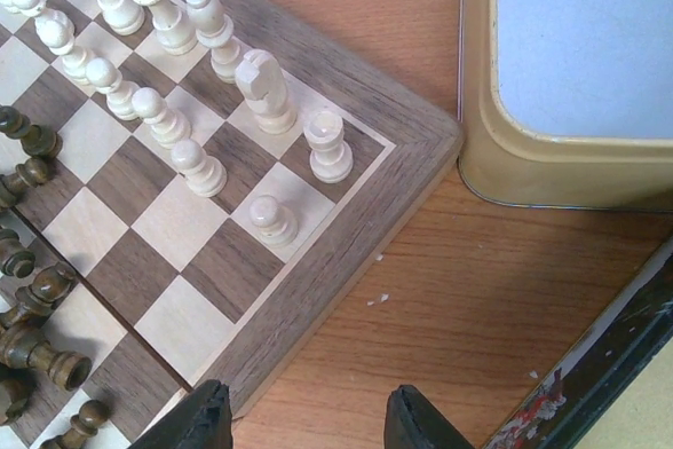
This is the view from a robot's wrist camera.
What forward advance puts the fingertips level with the brown-and-cream checked board at [181, 280] (inches)? Leave out the unit. -> 3.1
how far sideways is the brown-and-cream checked board at [181, 280] from the tool tip
Answer in inches. Leave out the unit. Positive means left. -> 2.0
Compute the depth of the dark pawn at [40, 142] in camera coordinates. Answer in inches. Leave out the unit. -> 7.4
For the next grasp on the dark pawn at [40, 142], shift left or shift right? -> left
